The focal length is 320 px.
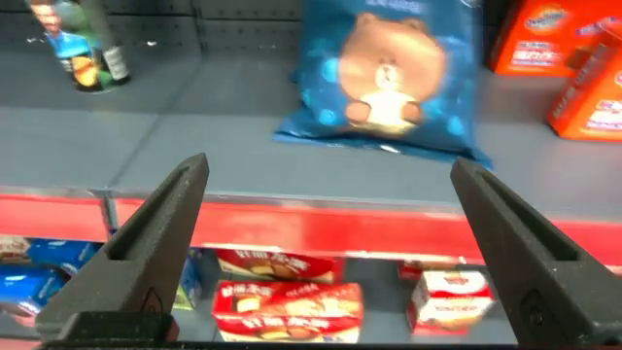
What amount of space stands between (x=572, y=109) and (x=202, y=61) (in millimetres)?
426

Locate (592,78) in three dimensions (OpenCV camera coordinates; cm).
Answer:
(24.2, -8.3, 27.3)

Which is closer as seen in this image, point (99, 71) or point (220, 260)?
point (99, 71)

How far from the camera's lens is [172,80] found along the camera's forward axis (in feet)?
1.299

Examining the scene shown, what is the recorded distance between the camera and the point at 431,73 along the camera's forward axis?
231mm

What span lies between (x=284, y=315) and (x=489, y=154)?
356 millimetres

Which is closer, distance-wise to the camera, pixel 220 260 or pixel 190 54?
pixel 190 54

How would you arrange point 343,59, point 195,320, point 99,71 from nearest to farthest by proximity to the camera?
point 343,59
point 99,71
point 195,320

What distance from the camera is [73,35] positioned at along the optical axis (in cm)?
32.4

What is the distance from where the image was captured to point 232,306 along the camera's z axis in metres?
0.479

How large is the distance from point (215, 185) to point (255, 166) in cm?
3.8

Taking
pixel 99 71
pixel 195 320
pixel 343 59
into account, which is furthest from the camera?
pixel 195 320

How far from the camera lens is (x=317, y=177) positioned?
27.0 cm

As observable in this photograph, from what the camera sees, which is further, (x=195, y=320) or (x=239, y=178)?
(x=195, y=320)

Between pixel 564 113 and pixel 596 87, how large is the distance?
35 mm

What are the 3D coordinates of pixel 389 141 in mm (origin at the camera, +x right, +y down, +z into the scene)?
(71, -30, 290)

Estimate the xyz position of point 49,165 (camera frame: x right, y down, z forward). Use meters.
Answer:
(-0.237, -0.008, 0.284)

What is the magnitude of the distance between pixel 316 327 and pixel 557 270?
1.532 feet

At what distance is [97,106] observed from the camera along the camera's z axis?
1.166ft

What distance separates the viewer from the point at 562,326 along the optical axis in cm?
6.9

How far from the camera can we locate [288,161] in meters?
0.284

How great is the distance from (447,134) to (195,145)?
0.738ft

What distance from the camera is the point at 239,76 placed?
402 millimetres
